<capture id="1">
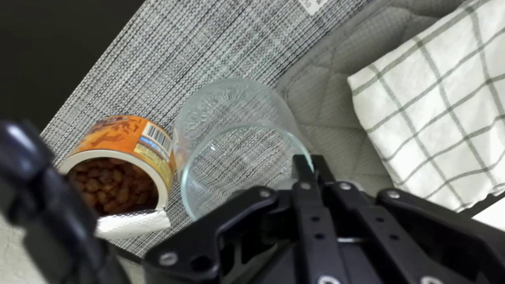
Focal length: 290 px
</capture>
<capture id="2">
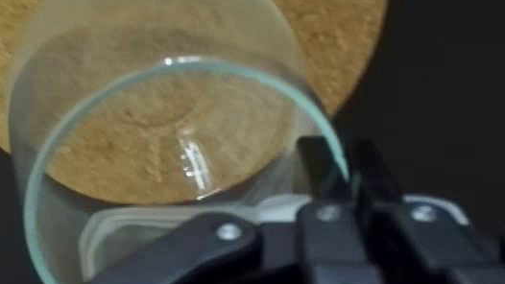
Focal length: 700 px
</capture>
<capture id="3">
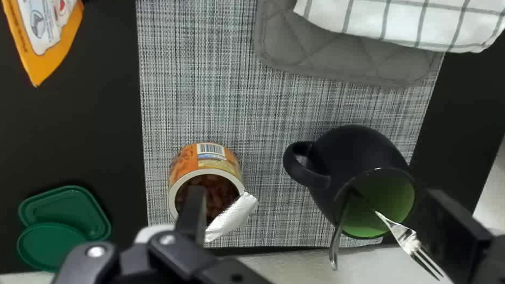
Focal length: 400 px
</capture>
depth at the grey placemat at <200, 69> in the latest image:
41.4 cm.
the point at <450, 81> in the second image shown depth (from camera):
28.8 cm.
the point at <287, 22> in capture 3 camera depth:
39.7 cm.
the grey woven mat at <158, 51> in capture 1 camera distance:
23.4 cm.
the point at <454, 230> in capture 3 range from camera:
13.5 cm.
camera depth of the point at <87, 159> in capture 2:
27.0 cm.
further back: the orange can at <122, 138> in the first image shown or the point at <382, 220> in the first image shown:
The orange can at <122, 138> in the first image shown.
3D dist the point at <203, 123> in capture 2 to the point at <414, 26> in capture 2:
9.0 cm.
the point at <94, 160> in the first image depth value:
23.4 cm.
